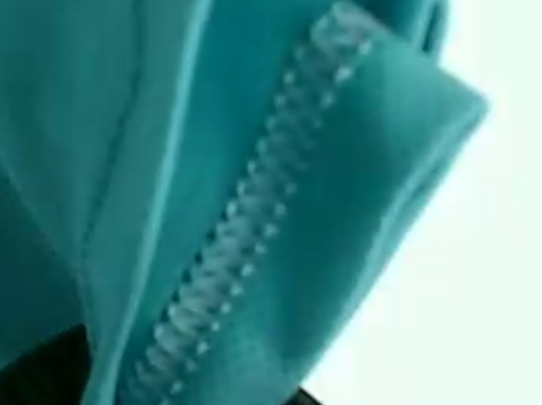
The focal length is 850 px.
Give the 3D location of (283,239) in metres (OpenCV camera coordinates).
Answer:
(0.002, 0.005, 0.109)

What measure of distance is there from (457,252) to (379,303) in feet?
0.105

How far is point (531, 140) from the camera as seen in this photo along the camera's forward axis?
0.931 feet

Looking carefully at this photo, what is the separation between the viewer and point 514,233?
0.928 ft

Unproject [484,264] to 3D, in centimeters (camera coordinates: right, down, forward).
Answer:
(6.7, 2.0, 27.8)

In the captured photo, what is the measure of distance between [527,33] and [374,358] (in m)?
0.114

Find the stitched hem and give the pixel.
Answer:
(270, 178)

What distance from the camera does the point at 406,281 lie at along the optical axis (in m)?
0.264

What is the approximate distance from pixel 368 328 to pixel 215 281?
157mm

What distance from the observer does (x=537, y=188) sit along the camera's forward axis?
0.286 metres

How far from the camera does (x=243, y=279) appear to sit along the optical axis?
10.9 cm

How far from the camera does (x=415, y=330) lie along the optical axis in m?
0.267

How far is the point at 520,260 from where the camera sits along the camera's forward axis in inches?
11.20

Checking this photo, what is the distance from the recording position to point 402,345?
10.44 inches
